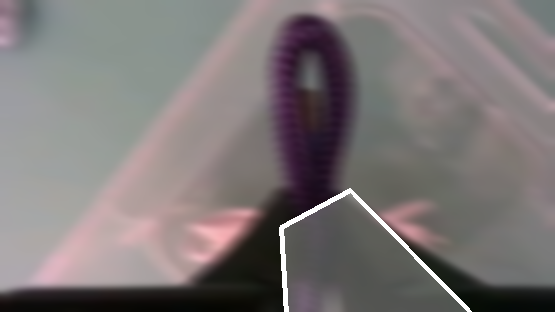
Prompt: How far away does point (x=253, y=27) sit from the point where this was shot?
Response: Roughly 0.179 metres.

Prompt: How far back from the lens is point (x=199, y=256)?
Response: Roughly 0.219 metres.

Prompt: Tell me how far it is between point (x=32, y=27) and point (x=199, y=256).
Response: Roughly 0.155 metres.

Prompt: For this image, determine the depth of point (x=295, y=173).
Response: Roughly 0.097 metres.

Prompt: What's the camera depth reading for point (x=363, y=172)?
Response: Roughly 0.185 metres.

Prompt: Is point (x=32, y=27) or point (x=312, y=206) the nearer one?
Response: Point (x=312, y=206).

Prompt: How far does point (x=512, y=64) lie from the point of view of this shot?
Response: Roughly 0.159 metres.

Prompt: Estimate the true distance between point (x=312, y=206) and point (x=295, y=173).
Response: Roughly 0.009 metres.

